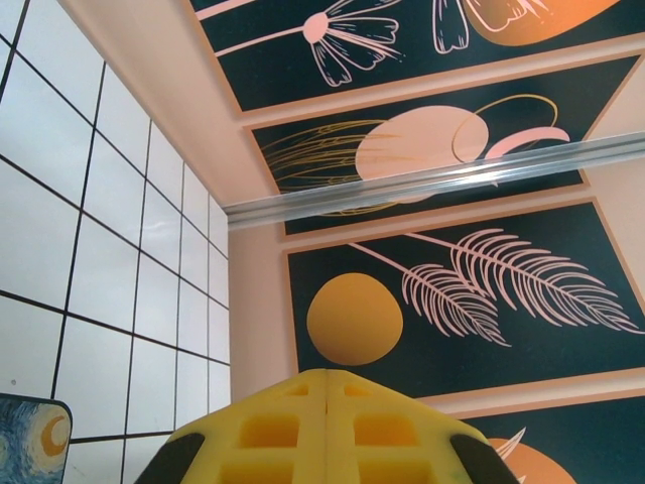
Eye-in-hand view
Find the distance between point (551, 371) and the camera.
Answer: 66.9 cm
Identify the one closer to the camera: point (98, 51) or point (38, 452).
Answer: point (38, 452)
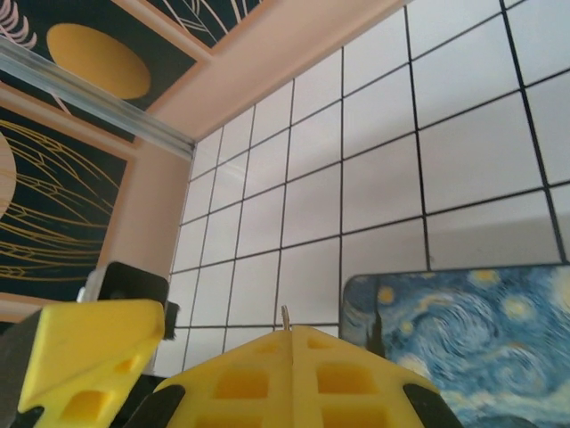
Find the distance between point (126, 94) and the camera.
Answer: 71.8 cm
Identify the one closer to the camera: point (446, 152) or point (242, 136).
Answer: point (446, 152)
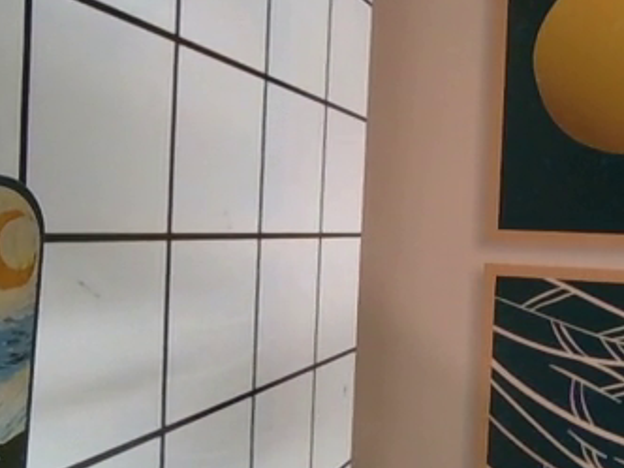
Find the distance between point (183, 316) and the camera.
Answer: 39.7 cm
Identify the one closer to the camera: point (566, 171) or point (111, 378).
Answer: point (111, 378)
